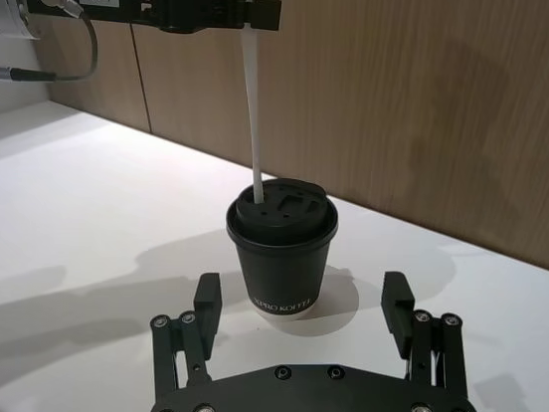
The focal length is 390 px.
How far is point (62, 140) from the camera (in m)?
0.69
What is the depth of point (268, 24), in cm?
24.3
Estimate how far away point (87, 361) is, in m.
0.31
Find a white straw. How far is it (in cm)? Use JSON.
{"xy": [248, 33], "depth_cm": 24.4}
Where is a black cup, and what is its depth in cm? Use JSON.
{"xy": [282, 235], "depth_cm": 28.3}
